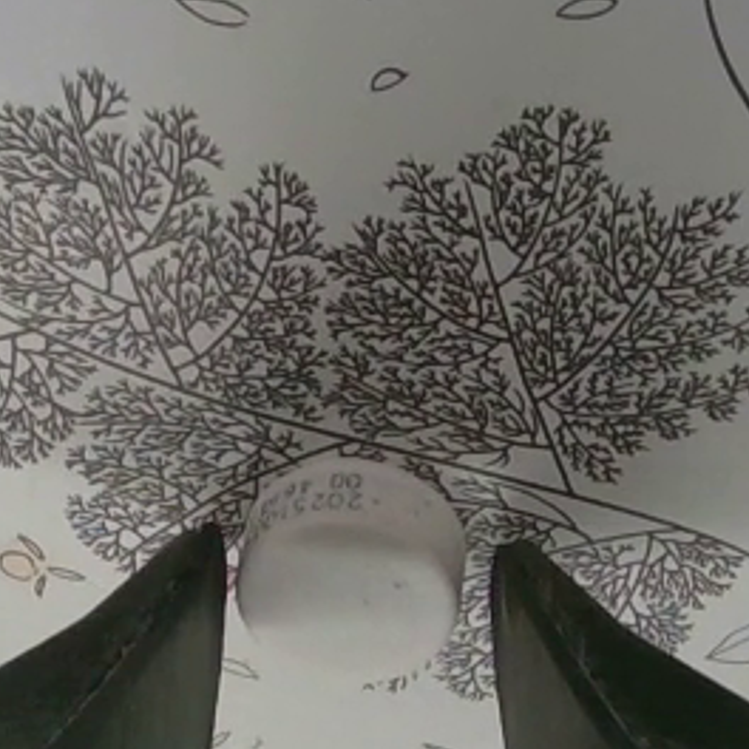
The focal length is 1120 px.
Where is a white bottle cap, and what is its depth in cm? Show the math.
Location: (353, 546)
Endpoints: (246, 540), (458, 593)
Span in pixels = sqrt((458 - 246)**2 + (593 - 540)**2) = 219 px
Physical span ~ 2.7 cm
Depth = focal length * physical span / span in pixels = 1120 * 2.7 / 219 = 13.8 cm
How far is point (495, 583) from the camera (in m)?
0.137
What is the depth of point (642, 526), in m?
0.147
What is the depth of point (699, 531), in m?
0.147
